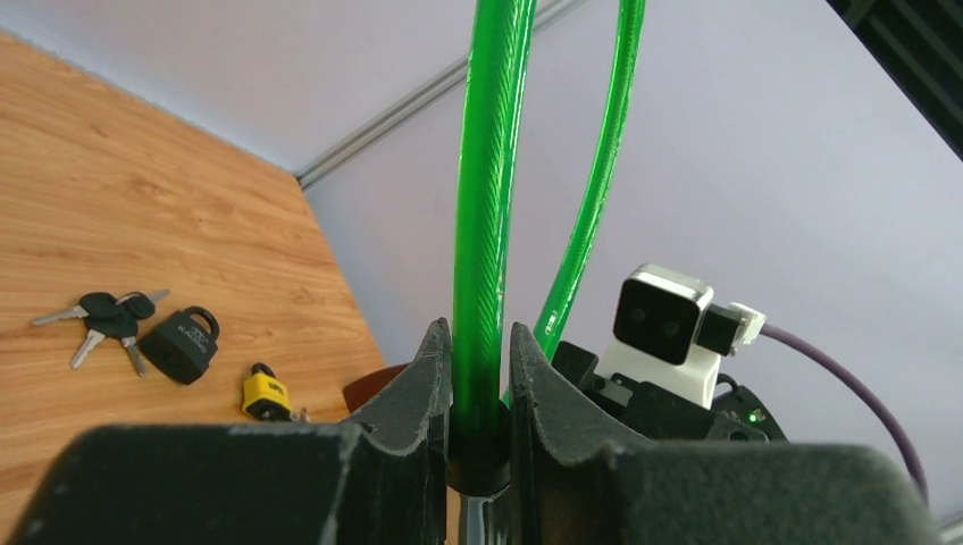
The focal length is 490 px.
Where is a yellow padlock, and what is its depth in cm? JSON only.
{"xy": [265, 394], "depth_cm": 48.8}
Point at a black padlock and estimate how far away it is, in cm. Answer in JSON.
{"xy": [182, 344], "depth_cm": 42.6}
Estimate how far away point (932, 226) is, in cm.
72.2
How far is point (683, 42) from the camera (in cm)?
83.8
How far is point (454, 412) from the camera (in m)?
0.111
